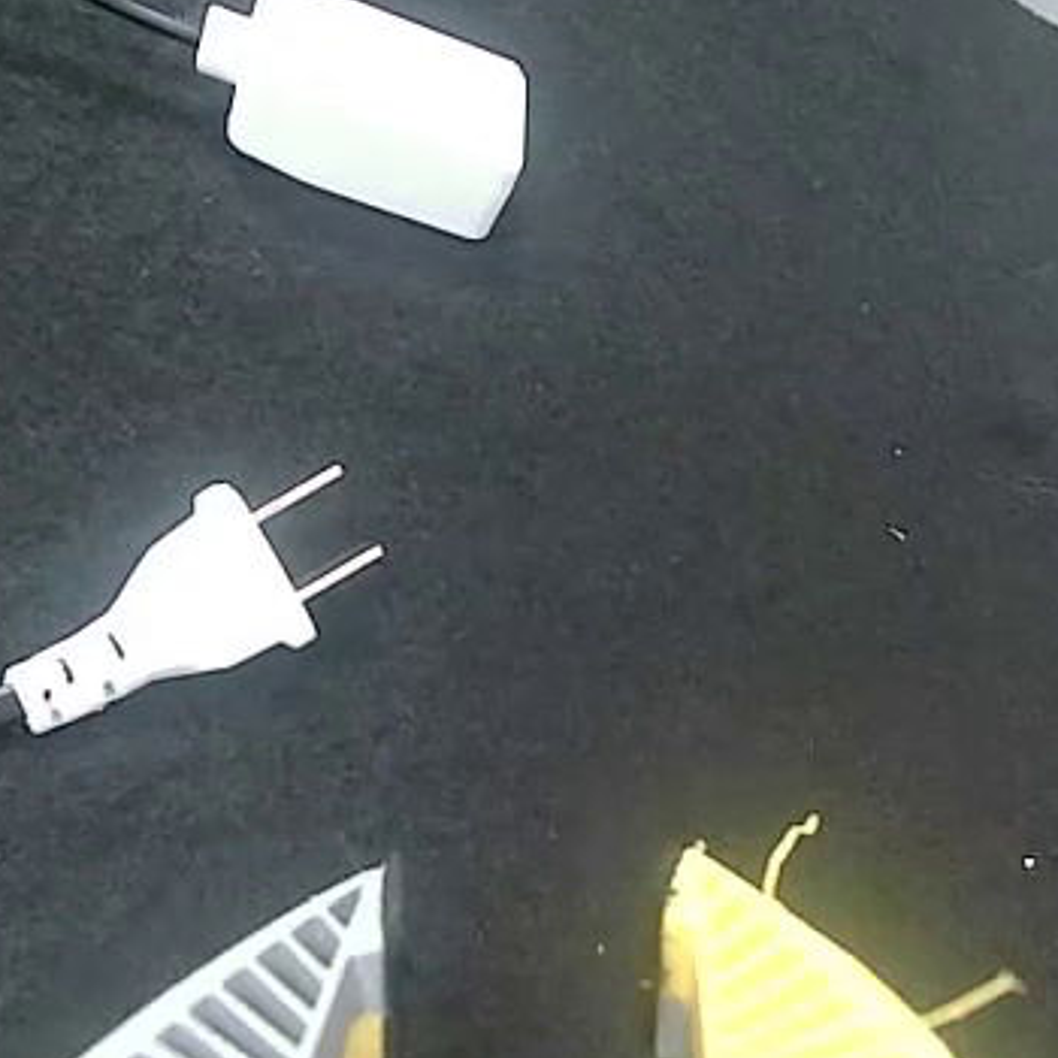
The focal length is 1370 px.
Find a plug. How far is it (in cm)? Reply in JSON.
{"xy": [364, 104], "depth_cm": 23.4}
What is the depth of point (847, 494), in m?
0.256
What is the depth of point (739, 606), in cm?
23.4
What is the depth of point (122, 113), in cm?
23.3
